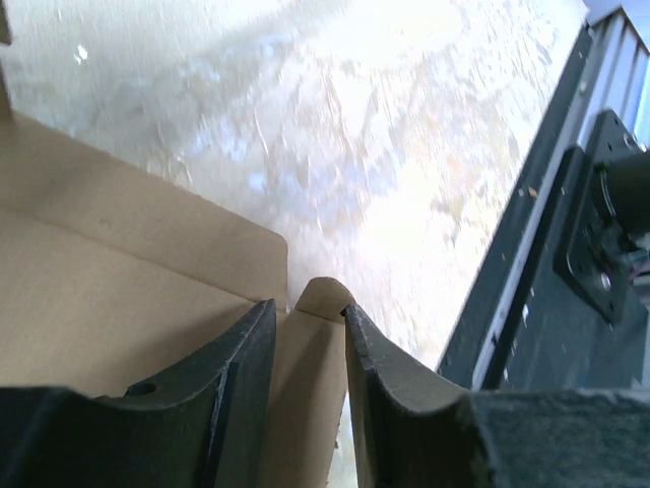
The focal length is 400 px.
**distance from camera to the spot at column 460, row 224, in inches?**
~9.0 inches.

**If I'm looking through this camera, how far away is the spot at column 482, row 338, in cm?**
~21.9 centimeters.

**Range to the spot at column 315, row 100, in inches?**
~7.6 inches.

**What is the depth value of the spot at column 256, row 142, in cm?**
~17.0 centimeters.

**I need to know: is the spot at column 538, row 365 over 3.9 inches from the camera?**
Yes.

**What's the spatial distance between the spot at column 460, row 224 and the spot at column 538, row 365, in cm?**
~9.5 centimeters.

